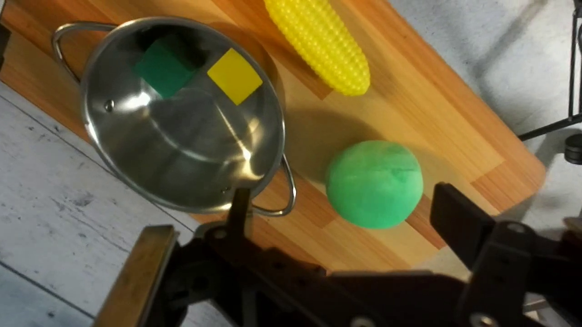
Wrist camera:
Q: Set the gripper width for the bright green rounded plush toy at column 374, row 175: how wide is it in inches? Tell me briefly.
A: I'd put it at 2.4 in.
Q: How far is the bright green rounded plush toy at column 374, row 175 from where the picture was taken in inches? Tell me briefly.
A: About 8.0 in from the camera.
